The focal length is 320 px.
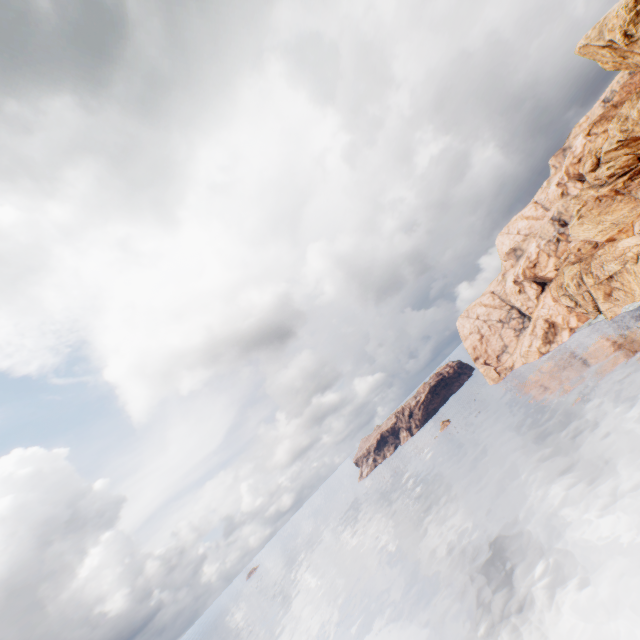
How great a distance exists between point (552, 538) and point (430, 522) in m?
38.5

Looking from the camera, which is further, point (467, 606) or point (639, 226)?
point (639, 226)

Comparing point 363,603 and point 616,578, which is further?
point 363,603

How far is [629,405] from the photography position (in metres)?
50.9

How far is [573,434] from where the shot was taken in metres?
57.0

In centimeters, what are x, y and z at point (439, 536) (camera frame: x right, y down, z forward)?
(2500, 4529, 6694)

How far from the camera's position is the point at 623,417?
4981 centimetres

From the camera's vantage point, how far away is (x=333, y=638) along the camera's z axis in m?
69.2

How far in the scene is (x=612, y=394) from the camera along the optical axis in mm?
56969

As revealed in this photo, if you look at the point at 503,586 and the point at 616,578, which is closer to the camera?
the point at 616,578

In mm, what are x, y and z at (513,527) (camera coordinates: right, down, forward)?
(30442, 32645, 50344)

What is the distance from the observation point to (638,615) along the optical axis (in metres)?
28.0

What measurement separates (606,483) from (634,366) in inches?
1119

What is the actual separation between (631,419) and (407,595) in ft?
159

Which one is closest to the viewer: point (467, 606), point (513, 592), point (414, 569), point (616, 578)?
point (616, 578)

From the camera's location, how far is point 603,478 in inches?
1708

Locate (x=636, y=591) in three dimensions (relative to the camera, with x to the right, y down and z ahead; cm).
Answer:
(2921, 2506, 2953)

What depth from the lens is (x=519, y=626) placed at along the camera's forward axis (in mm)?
36219

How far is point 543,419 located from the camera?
70.5 meters

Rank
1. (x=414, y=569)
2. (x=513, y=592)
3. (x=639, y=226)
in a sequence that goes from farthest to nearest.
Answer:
(x=639, y=226) → (x=414, y=569) → (x=513, y=592)

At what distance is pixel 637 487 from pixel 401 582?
47.5 metres

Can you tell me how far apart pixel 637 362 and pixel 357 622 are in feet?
246

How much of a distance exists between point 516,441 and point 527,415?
388 inches
